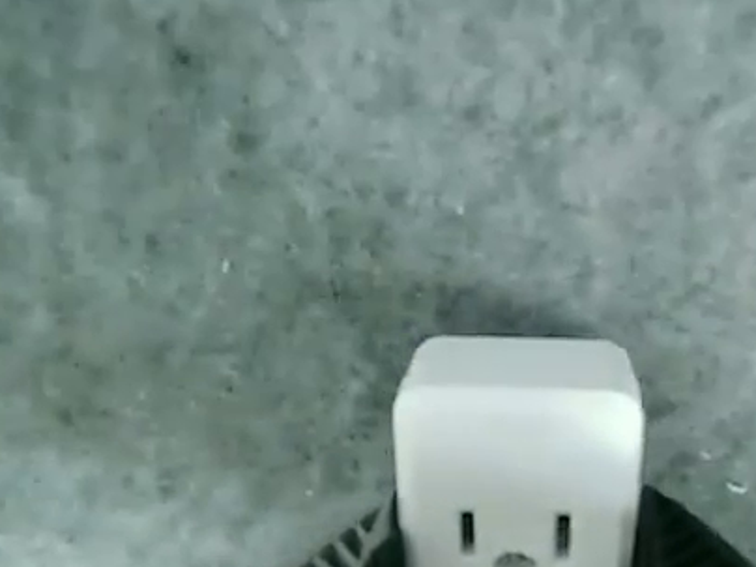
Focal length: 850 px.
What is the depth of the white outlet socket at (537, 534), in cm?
10.3
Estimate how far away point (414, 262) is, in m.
0.109
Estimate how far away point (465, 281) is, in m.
0.110
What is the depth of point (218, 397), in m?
0.117
